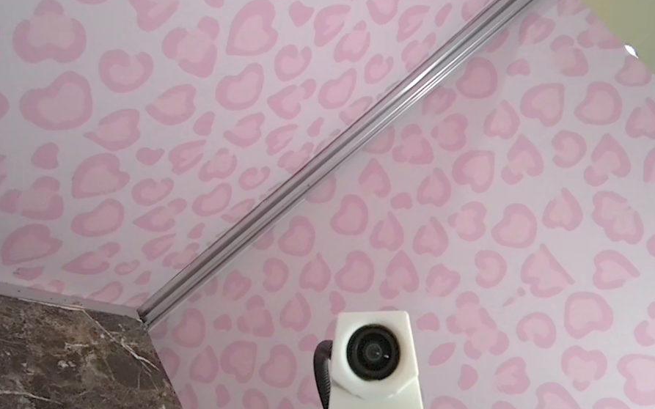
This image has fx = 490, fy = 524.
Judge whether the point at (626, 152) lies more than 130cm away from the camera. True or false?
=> false
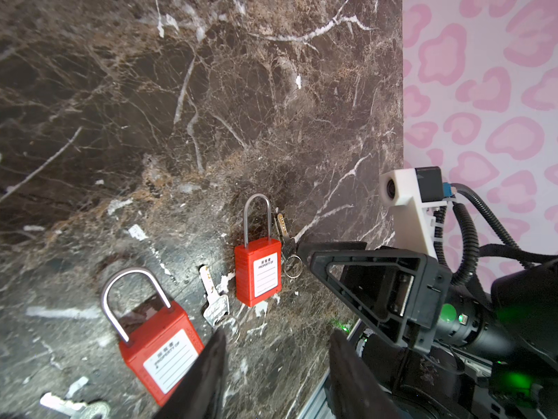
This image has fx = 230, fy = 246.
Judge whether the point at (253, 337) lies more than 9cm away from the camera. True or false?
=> true
